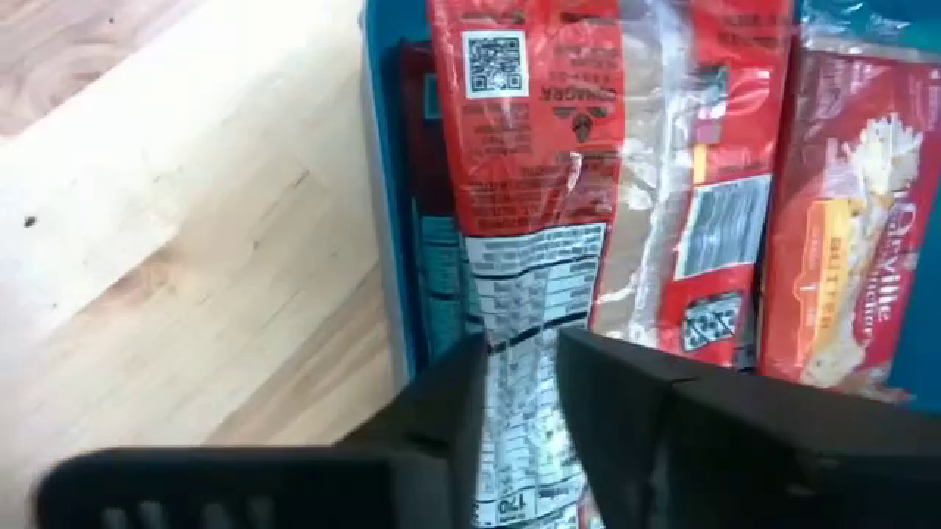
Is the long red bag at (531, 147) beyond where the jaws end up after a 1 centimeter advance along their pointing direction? Yes
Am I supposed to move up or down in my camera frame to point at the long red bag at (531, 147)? Up
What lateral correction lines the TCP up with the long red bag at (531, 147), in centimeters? Right 0.4 centimeters
